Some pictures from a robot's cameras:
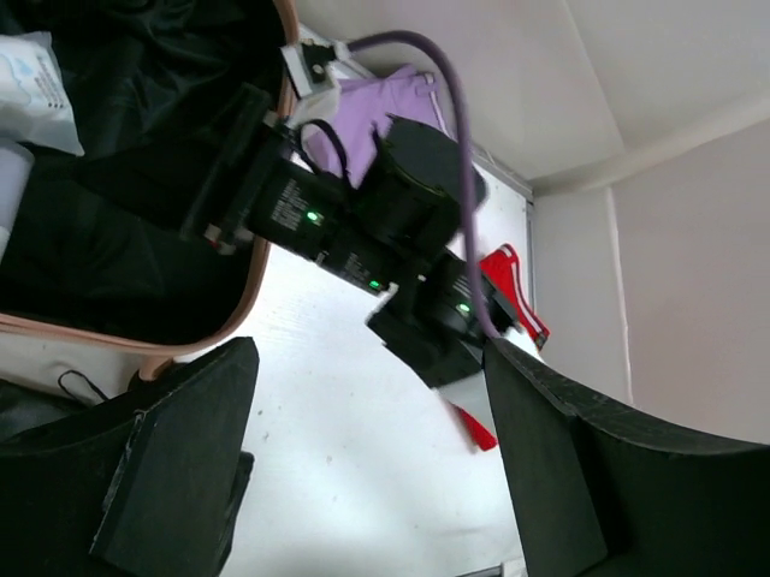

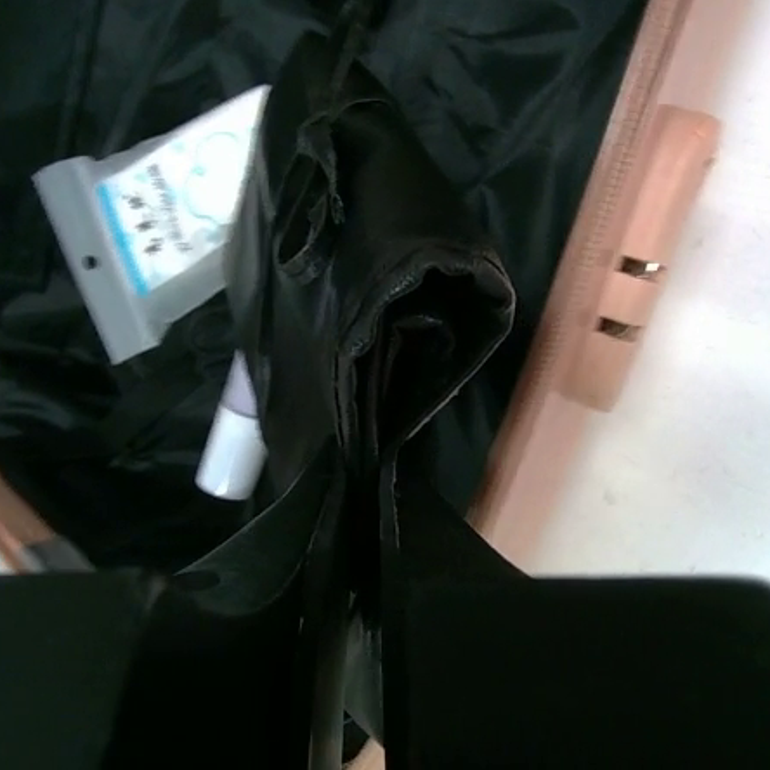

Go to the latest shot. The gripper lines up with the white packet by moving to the left.
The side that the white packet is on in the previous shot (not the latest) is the left.
